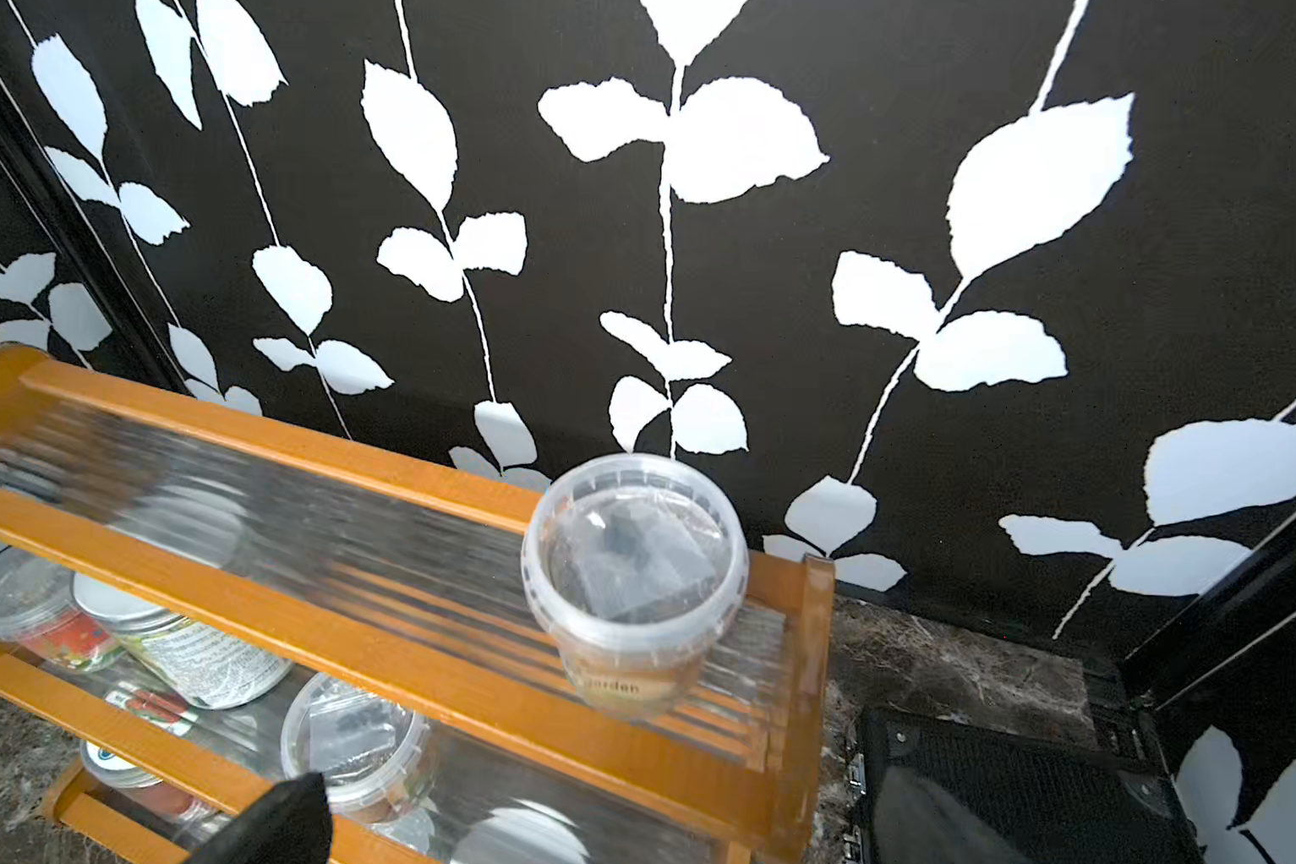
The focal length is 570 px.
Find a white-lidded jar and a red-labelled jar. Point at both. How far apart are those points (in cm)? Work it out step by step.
White-lidded jar: pixel (633, 538), depth ≈ 17.5 cm
Red-labelled jar: pixel (19, 601), depth ≈ 33.4 cm
Difference across the image ≈ 35.5 cm
Depth difference = 33.4 - 17.5 = 15.9 cm
Straight-line distance = √(difference across the image² + depth difference²) = √(35.5² + 15.9²) = 38.9 cm
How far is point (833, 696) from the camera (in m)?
0.50
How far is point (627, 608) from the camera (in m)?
0.16
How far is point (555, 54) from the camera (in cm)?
38.9
